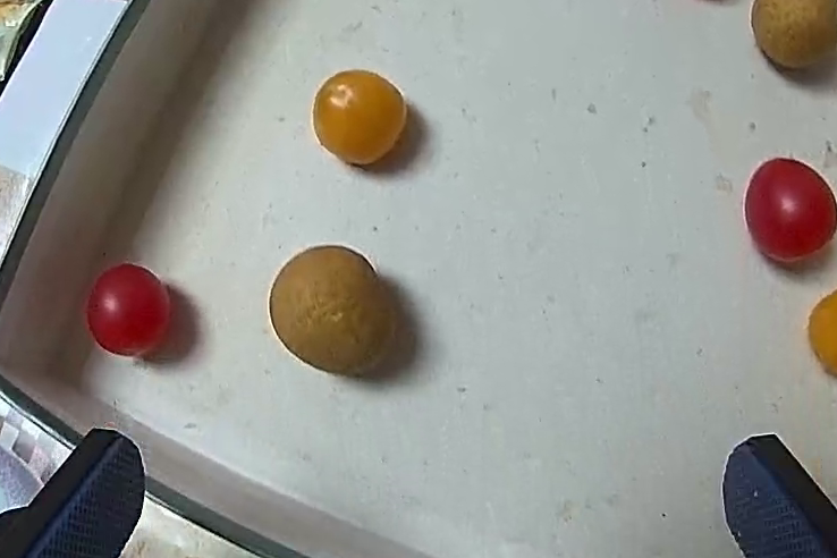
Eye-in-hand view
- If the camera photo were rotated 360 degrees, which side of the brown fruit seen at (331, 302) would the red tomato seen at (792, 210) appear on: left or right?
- right
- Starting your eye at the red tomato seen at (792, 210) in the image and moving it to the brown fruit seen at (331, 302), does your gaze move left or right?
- left
